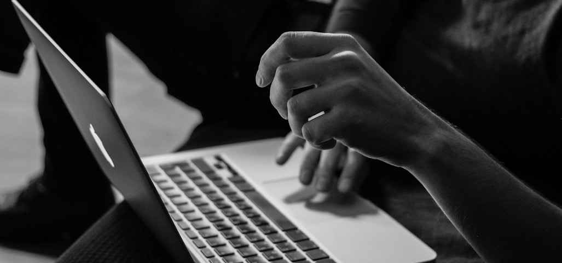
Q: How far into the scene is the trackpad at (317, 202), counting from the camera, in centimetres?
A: 103.7 cm
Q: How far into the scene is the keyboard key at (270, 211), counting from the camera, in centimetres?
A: 99.8 cm
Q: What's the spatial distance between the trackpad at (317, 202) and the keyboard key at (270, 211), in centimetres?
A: 6.4 cm
